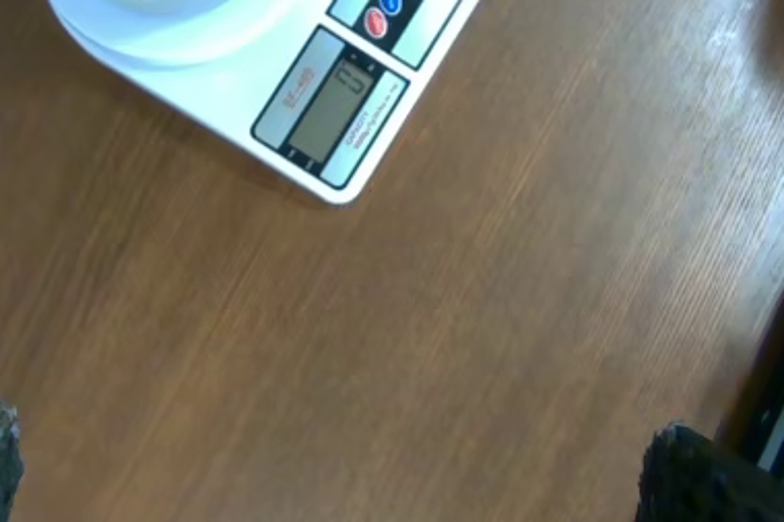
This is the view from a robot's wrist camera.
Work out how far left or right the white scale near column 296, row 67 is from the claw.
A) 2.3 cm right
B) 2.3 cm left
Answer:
B
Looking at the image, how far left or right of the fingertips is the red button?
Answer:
1.7 cm right
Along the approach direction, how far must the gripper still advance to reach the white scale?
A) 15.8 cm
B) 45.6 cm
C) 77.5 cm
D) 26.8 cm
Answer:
D
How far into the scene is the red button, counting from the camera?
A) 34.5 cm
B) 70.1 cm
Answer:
A
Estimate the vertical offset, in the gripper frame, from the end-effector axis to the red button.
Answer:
1.3 cm up
